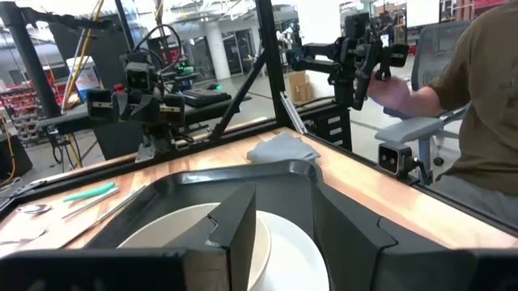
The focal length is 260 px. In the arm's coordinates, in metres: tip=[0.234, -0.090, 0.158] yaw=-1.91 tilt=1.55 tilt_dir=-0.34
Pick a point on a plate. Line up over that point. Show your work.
Plate: at (299, 250)
Spot straight below the gripper: below the image
Error right in the image ≈ 0.005 m
Error up in the image ≈ 0.122 m
Image right, in the arm's axes = (cos(yaw), sin(yaw)) = (cos(-1.91), sin(-1.91)) = (-0.333, -0.943)
Image up, in the arm's axes = (-sin(yaw), cos(yaw)) = (0.943, -0.333)
Move = error right × image right + error up × image up = 0.005 × (-0.333, -0.943) + 0.122 × (0.943, -0.333) = (0.113, -0.045) m
Goal = tip + move = (0.234, -0.090) + (0.113, -0.045) = (0.347, -0.135) m
Length of the move = √(0.113² + (-0.045)²) = 0.122 m
Already lined up (within 0.02 m)? 0.122 ≥ 0.02, so no
